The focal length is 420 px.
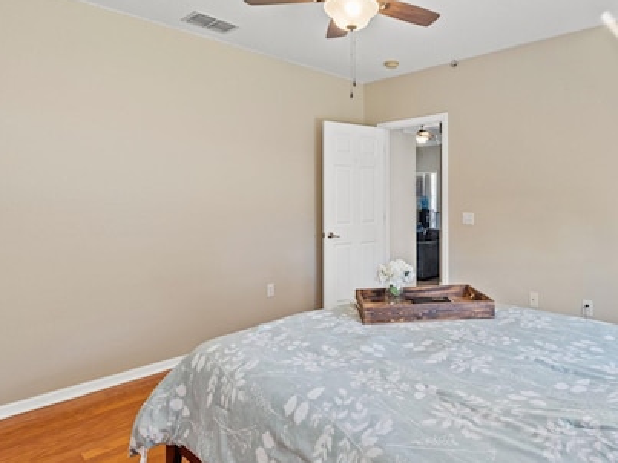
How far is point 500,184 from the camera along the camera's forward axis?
11.5 feet

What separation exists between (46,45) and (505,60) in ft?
11.2

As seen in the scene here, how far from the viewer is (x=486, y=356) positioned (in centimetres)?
158

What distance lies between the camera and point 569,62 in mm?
2965

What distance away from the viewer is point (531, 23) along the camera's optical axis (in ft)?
9.26

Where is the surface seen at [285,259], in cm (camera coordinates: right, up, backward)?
(-18, -26, -418)

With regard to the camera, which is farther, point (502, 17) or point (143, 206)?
point (143, 206)

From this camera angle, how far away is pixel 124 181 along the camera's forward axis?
3.27 metres

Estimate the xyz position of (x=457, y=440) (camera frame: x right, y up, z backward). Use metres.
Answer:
(0.39, -0.54, -1.09)

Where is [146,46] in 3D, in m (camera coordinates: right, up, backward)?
(-1.17, 1.38, -3.26)

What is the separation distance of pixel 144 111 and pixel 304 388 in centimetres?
263

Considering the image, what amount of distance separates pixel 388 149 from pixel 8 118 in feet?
10.9

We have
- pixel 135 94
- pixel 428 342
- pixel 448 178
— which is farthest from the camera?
pixel 448 178

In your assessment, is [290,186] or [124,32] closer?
[124,32]

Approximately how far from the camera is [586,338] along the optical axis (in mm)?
1706

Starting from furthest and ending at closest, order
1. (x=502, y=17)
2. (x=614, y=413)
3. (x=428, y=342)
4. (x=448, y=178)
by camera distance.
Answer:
(x=448, y=178) → (x=502, y=17) → (x=428, y=342) → (x=614, y=413)

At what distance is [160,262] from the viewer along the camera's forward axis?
3457 mm

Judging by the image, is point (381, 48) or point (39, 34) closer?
point (39, 34)

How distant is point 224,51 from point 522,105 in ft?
8.45

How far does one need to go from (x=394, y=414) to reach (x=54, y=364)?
2.63 meters

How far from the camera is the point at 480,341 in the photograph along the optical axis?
174 centimetres

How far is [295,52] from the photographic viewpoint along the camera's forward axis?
3761mm

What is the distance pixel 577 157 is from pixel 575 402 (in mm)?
2470
